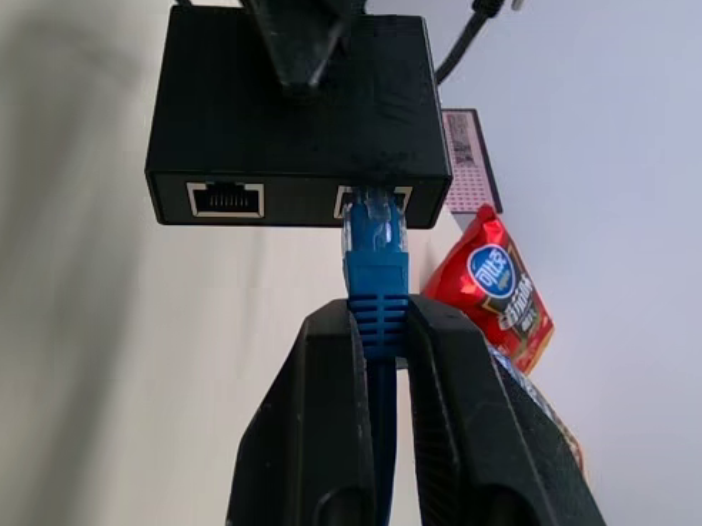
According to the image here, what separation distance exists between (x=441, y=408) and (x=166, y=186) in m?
0.073

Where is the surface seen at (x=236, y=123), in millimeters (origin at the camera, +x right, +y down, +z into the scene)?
(-24, -29, 114)

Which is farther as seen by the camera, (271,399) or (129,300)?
(129,300)

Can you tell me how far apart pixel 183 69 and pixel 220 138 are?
0.068 ft

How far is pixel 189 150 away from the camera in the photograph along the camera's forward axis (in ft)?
0.355

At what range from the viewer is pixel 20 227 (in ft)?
0.536

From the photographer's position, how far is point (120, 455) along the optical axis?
17.5 centimetres

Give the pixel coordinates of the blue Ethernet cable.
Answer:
(375, 265)

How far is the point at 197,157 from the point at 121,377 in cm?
11.0

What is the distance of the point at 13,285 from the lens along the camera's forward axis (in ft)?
0.510

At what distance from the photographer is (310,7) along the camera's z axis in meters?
0.104

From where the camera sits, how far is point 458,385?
0.069 metres

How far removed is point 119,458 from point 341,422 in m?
0.139

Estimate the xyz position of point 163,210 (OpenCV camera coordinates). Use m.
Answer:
(-0.040, -0.011, 0.119)

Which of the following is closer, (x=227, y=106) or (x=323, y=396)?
(x=323, y=396)

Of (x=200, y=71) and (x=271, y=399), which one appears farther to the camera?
(x=200, y=71)

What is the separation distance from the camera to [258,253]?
308 millimetres

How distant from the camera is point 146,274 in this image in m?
0.213
